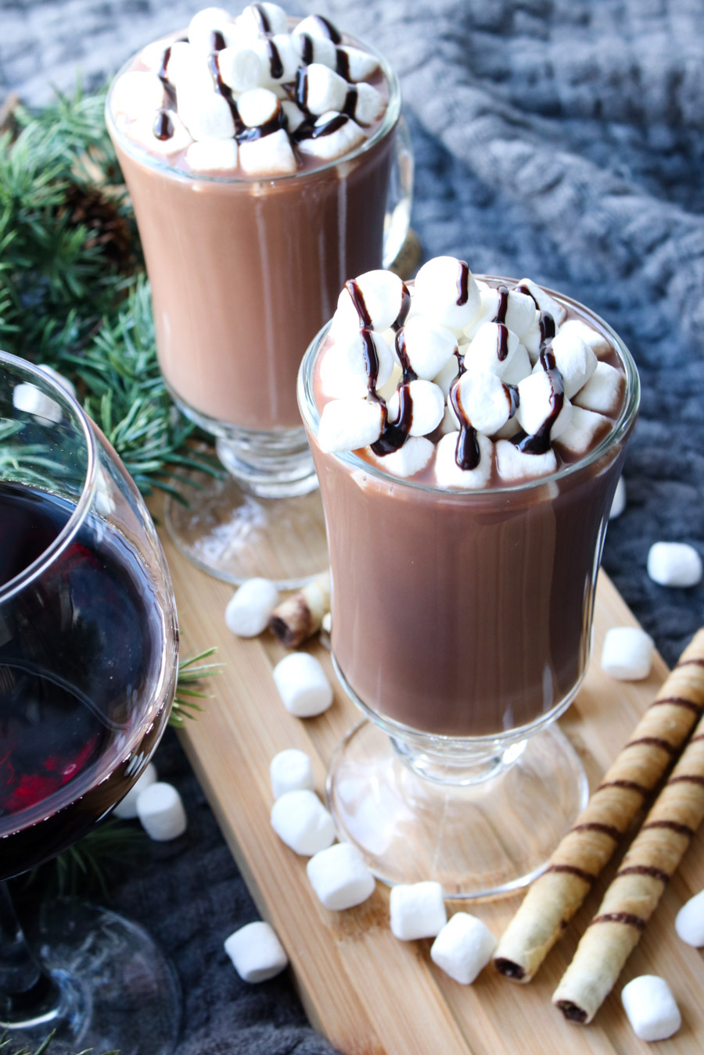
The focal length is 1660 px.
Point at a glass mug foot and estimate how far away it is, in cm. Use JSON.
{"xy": [455, 811], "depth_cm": 47.5}
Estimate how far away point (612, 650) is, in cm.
48.9
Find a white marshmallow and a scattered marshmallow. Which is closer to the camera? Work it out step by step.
White marshmallow: pixel (446, 293), depth ≈ 36.8 cm
Scattered marshmallow: pixel (302, 822), depth ≈ 45.3 cm
Comparison: 36.8 < 45.3
Closer: white marshmallow
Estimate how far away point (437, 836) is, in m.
0.47
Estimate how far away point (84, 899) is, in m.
0.47
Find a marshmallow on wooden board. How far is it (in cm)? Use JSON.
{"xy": [340, 877], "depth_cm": 43.9}
